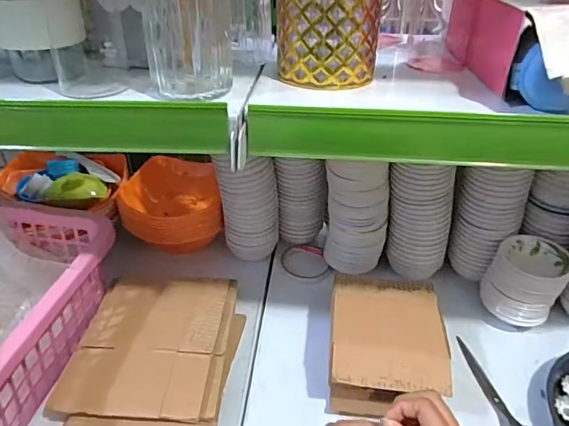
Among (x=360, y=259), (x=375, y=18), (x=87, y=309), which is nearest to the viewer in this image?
(x=375, y=18)

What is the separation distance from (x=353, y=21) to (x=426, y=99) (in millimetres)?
103

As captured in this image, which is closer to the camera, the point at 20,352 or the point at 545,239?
the point at 20,352

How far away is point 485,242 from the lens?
645 millimetres

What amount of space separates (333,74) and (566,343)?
503 mm

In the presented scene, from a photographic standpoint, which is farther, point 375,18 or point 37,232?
point 37,232

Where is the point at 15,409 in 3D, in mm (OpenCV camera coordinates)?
(-286, 207, 482)

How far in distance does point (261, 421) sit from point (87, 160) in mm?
529

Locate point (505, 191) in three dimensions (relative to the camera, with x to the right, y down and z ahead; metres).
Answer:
(0.308, -0.032, 0.617)

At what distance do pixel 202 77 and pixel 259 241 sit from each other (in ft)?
1.141

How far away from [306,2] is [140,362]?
1.418ft

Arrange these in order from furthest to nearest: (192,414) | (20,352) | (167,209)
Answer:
(167,209)
(192,414)
(20,352)

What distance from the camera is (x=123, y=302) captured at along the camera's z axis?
605mm

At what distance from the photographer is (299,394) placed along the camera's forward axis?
557 mm

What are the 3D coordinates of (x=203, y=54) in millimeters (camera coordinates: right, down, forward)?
(-80, -158, 422)

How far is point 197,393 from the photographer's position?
0.501 metres

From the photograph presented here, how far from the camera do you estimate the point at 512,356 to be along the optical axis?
23.88 inches

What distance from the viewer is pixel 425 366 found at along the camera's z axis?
0.504 metres

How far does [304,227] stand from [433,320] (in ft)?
0.867

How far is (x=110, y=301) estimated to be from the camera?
613 mm

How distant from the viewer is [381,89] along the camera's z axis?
17.18 inches

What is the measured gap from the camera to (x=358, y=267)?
69.6 centimetres

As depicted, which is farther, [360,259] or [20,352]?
[360,259]
